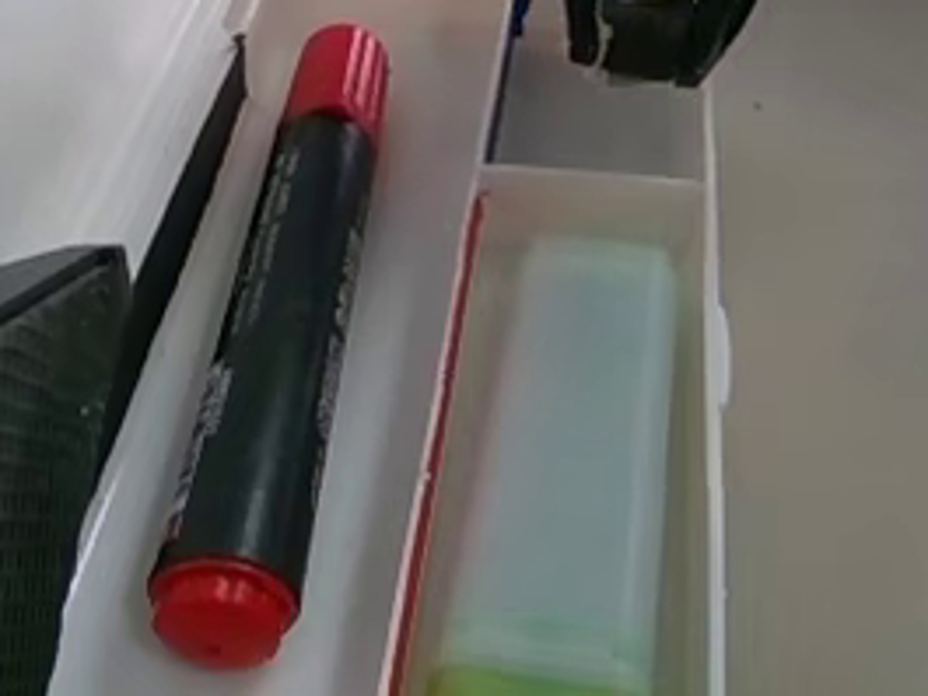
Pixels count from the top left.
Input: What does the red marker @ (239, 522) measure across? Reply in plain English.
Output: roughly 1.7 cm
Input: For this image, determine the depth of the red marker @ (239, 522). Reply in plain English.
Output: 17.3 cm.
